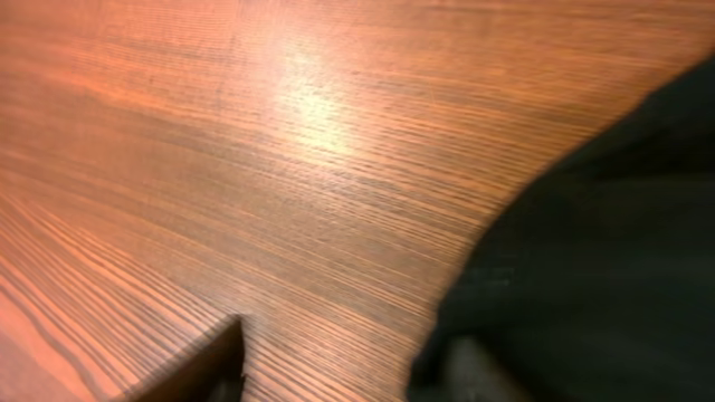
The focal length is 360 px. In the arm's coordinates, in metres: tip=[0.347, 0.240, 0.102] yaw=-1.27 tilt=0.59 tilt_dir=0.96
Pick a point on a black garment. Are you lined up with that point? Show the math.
Black garment: at (579, 296)
Going straight down, the gripper lands at: (433, 269)
Gap right in the picture ≈ 0.070 m
Gap up in the picture ≈ -0.008 m
Picture right, in the arm's axes = (cos(yaw), sin(yaw)) = (cos(-1.27), sin(-1.27)) = (0.296, -0.955)
Picture up, in the arm's axes = (-sin(yaw), cos(yaw)) = (0.955, 0.296)
Move = gap right · picture right + gap up · picture up = 0.070 · (0.296, -0.955) + (-0.008) · (0.955, 0.296) = (0.013, -0.069) m
Goal = tip + move = (0.347, 0.240) + (0.013, -0.069) = (0.360, 0.171) m
Length of the move = √(0.013² + (-0.069)²) = 0.070 m
Lined up (within 0.02 m)? 0.070 ≥ 0.02, so no
